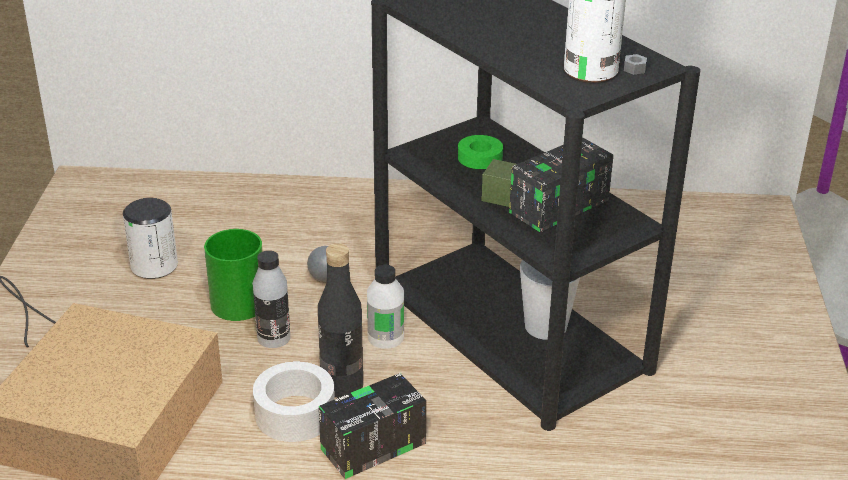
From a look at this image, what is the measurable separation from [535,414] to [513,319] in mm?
199

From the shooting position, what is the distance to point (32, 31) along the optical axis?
2.12 metres

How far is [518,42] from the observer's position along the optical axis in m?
1.60

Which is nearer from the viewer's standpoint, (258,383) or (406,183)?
(258,383)

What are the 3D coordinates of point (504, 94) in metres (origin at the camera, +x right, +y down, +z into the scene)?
(0.136, -0.246, 2.133)

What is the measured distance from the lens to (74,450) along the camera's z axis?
5.202 ft

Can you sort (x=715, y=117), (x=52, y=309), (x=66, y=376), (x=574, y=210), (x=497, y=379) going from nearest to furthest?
1. (x=574, y=210)
2. (x=66, y=376)
3. (x=497, y=379)
4. (x=52, y=309)
5. (x=715, y=117)

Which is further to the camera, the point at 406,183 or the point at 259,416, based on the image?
the point at 406,183

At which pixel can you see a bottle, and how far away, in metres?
(271, 302), 1.803 metres

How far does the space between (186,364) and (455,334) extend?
40.7 centimetres

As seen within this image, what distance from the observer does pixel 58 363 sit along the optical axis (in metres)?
1.68

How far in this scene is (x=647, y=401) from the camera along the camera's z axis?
1.76 metres

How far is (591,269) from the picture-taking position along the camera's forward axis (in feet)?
5.28

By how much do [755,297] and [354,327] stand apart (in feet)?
2.18

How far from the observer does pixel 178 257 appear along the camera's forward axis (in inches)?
80.22

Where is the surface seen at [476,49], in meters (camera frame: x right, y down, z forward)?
(0.066, -0.239, 1.584)

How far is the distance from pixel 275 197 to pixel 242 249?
0.28 m

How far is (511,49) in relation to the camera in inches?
62.38
